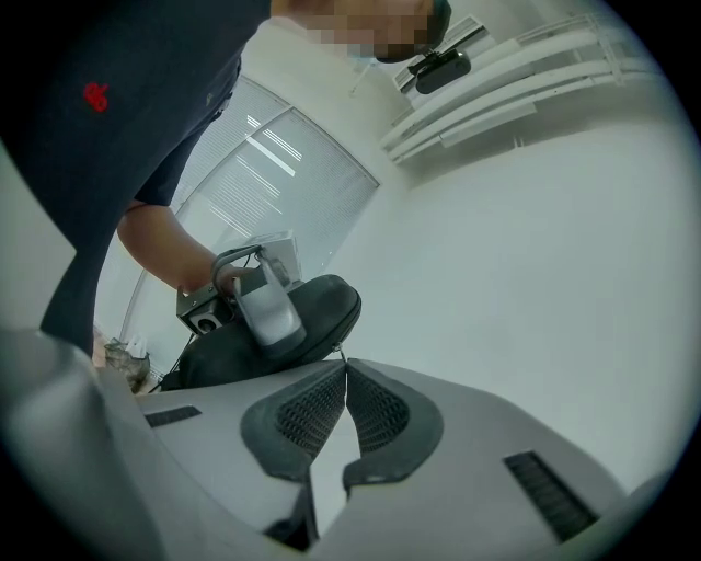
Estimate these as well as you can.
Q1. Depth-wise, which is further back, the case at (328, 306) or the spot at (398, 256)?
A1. The spot at (398, 256).

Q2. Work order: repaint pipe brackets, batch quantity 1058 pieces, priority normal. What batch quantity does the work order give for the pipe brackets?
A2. The work order gives a batch quantity of 1058 pieces.

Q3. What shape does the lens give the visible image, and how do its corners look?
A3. The view is a rounded fisheye image with dark, blacked-out corners.

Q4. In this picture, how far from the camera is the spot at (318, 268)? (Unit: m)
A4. 1.27 m.

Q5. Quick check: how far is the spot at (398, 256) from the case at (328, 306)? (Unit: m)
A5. 1.03 m.

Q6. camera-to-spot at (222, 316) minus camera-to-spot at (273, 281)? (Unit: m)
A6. 0.03 m.

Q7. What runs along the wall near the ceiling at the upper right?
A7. White horizontal pipes

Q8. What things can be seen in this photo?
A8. A person in a dark shirt, gripper jaws, a dark rounded case, a grey device, a window, white pipes

